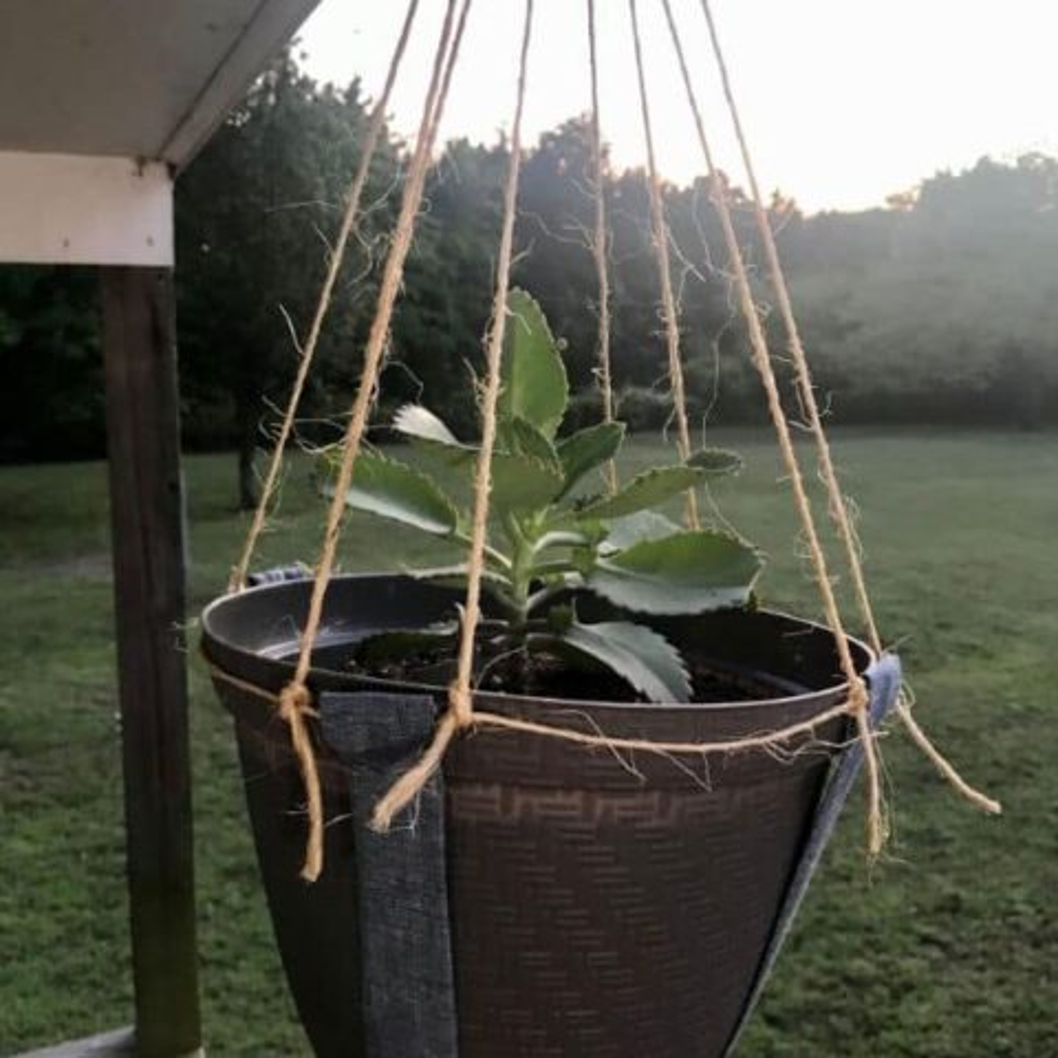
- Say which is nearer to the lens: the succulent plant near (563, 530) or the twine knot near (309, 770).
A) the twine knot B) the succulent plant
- A
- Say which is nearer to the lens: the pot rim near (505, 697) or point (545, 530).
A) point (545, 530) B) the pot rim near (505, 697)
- B
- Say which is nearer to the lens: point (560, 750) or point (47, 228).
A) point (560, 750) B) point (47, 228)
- A
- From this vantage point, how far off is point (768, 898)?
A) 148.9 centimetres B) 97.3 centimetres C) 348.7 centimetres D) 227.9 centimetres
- B
